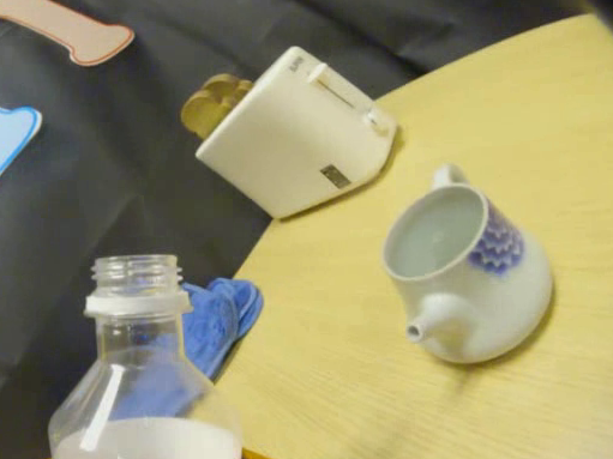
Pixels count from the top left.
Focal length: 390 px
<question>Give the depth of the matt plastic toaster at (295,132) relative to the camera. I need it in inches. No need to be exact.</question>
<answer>16 in.</answer>
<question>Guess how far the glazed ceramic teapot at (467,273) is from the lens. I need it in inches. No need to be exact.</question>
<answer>6 in.</answer>
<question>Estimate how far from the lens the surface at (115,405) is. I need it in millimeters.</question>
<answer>85 mm.</answer>
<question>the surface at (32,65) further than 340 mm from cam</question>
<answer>Yep.</answer>
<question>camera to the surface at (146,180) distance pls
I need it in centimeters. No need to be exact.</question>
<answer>52 cm.</answer>
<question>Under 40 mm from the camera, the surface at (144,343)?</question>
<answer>Nope.</answer>
